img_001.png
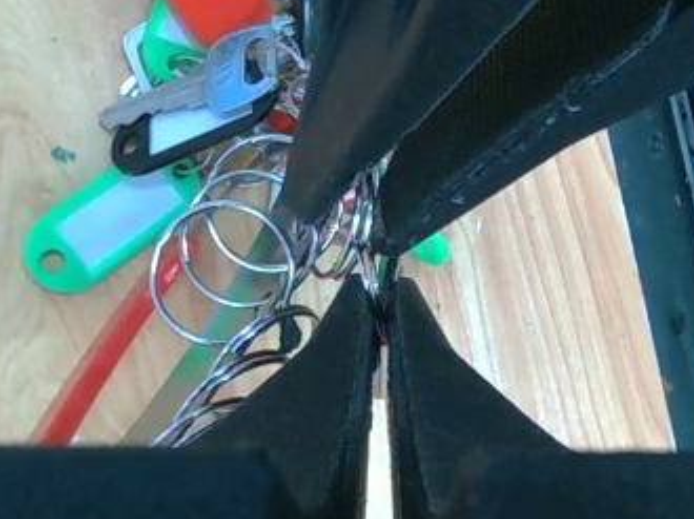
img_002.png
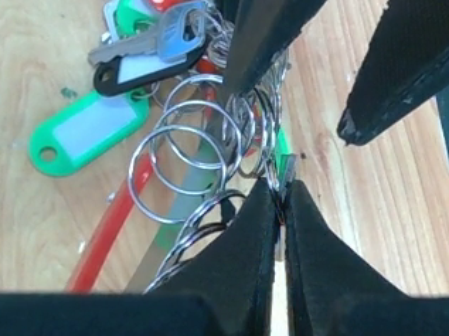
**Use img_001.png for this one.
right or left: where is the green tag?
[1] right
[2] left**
[2]

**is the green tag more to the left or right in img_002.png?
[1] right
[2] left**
[2]

